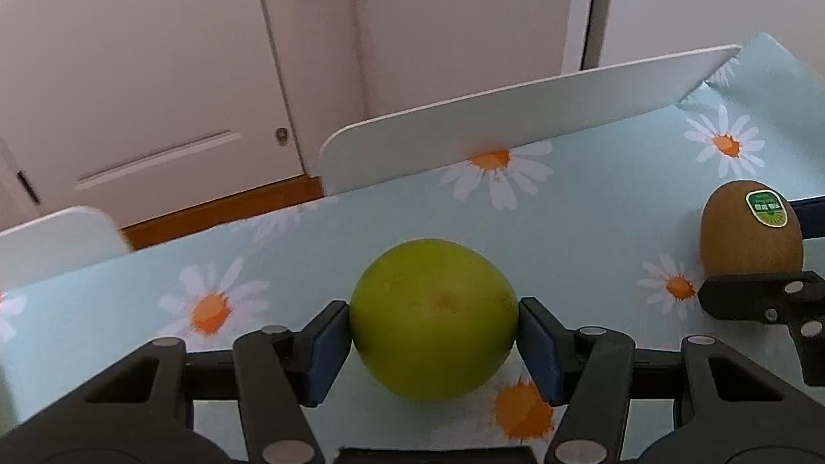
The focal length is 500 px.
- Moving a pointer leftward across the image, is the kiwi reached after the round green fruit at (434, 316)?
a: no
b: yes
- a: no
- After flipping this image so top swaps with bottom, is the kiwi on the left or right?
a: right
b: left
- a: right
